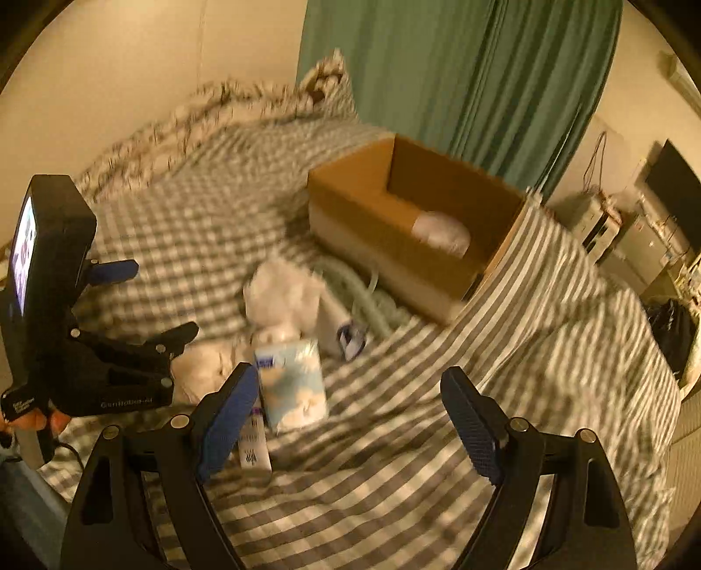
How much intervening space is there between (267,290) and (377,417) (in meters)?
0.160

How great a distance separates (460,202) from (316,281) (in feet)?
0.826

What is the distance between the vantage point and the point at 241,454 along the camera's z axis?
174mm

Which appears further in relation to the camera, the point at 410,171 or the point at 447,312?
the point at 410,171

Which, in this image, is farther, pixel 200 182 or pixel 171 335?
pixel 200 182

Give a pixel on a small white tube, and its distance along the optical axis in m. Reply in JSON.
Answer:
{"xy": [252, 447], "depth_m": 0.174}

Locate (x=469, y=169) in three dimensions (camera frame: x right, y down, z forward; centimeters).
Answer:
(16.7, -17.4, 32.5)

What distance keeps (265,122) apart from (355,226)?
1.271 feet

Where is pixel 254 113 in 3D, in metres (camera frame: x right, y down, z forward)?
(-0.197, -0.369, 0.440)

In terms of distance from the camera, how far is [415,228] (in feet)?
0.884

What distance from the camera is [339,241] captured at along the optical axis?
0.316m

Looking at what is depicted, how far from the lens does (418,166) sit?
0.376 metres

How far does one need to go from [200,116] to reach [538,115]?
7.012 feet

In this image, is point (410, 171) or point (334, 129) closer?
point (410, 171)

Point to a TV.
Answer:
[666,184]

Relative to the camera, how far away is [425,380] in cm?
24.7

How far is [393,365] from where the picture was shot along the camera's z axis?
262 mm

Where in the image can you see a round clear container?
(440, 230)

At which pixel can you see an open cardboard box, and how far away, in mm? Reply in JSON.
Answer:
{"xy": [386, 224], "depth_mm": 247}

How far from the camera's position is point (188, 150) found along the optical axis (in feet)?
1.365

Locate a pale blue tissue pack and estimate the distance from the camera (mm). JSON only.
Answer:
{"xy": [294, 386], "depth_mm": 203}

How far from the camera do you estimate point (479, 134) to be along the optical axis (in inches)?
68.05
